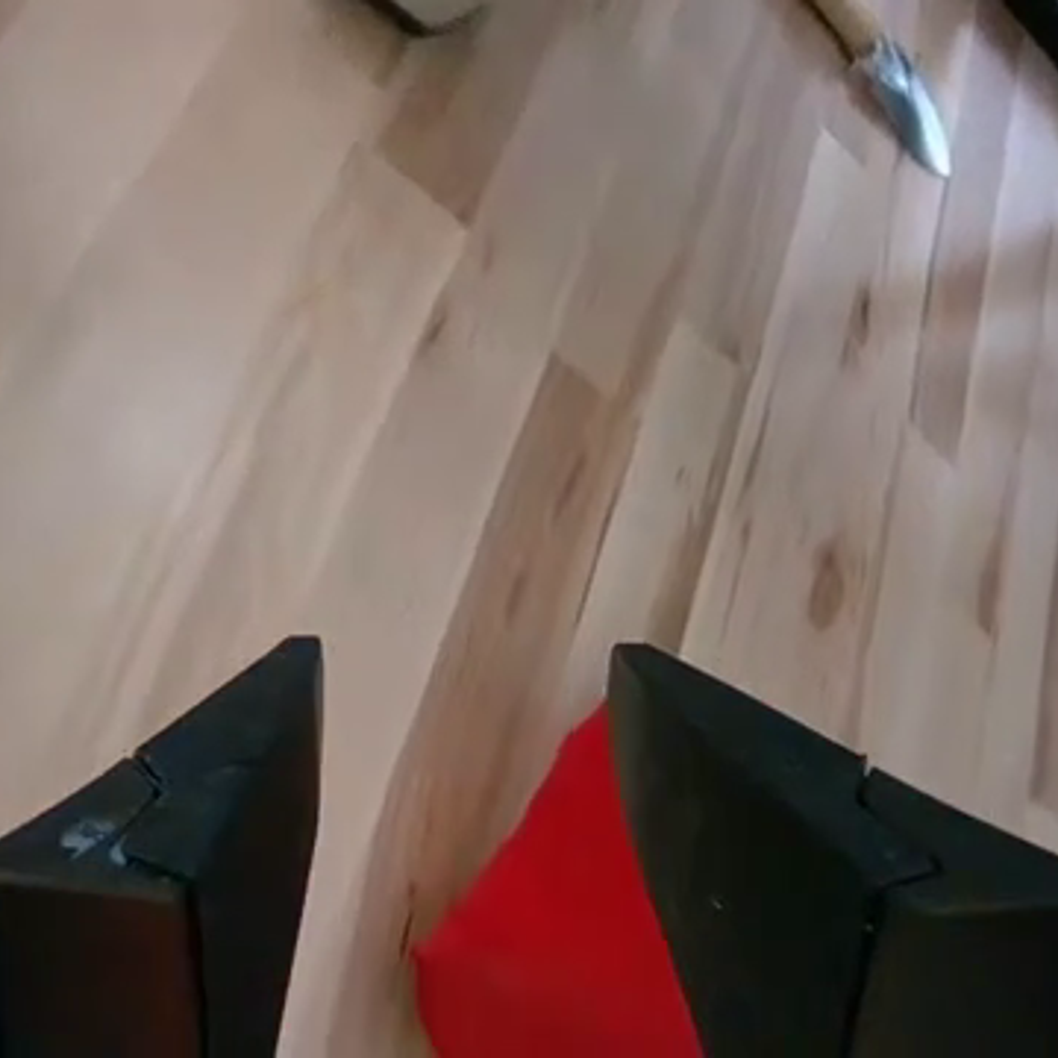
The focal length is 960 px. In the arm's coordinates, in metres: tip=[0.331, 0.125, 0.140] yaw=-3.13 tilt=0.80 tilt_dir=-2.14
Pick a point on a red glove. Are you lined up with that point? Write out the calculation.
Red glove: pixel (577, 927)
Where the gripper would land if lowered straight down: (149, 763)
Offset right in the picture ≈ 0.097 m
Offset up in the picture ≈ -0.038 m
Picture right, in the arm's axes = (cos(yaw), sin(yaw)) = (cos(-3.13), sin(-3.13)) = (-1.000, -0.012)
Picture up, in the arm's axes = (-sin(yaw), cos(yaw)) = (0.012, -1.000)
Move = offset right * picture right + offset up * picture up = 0.097 * (-1.000, -0.012) + (-0.038) * (0.012, -1.000) = (-0.097, 0.037) m
New position = tip + move = (0.331, 0.125) + (-0.097, 0.037) = (0.234, 0.162) m
Length of the move = sqrt((-0.097)^2 + 0.037^2) = 0.104 m
Lined up (within 0.02 m)? 0.104 >= 0.02, so no
